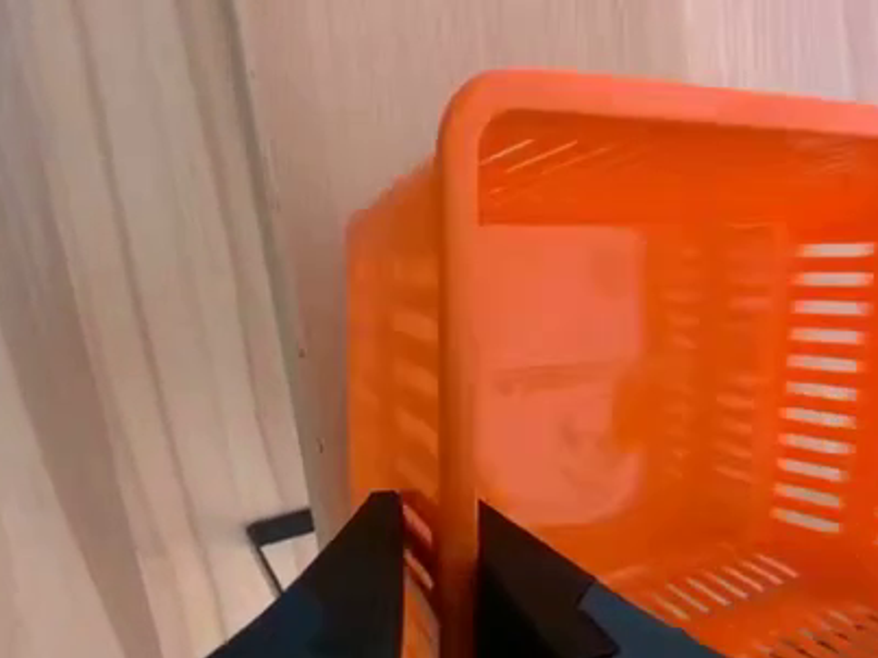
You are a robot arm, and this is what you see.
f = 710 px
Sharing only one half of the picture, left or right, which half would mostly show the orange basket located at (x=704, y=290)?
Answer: right
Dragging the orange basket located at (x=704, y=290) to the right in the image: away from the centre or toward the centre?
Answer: away from the centre
